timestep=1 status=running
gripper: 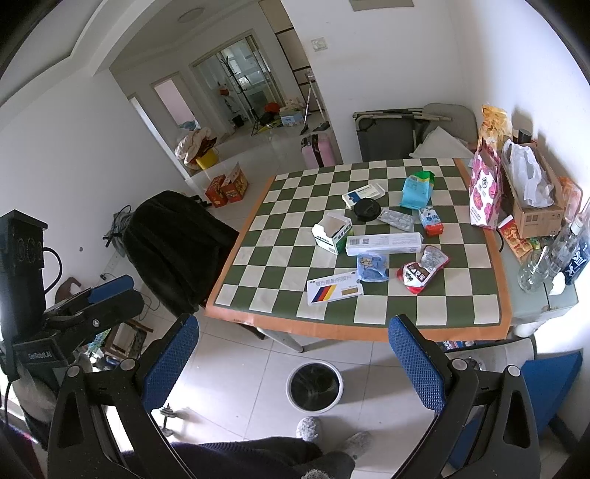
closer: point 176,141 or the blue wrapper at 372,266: the blue wrapper at 372,266
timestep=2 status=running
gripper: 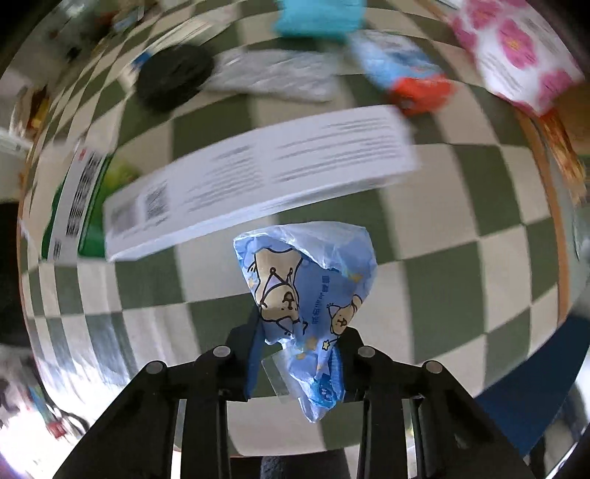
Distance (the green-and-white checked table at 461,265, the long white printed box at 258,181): 150 mm
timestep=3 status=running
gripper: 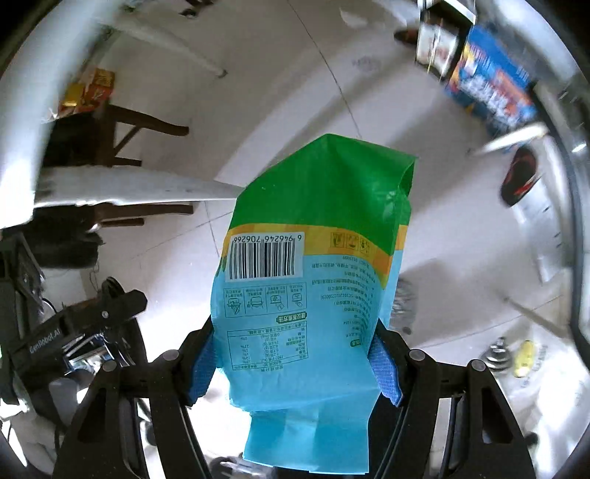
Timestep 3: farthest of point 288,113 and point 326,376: point 288,113
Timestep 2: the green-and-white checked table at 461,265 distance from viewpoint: 132 mm
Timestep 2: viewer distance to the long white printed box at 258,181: 116 mm
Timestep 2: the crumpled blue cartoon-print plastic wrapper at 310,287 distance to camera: 94 mm
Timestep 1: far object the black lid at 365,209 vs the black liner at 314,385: the black liner
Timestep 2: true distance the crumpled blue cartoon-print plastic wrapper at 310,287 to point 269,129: 91 mm
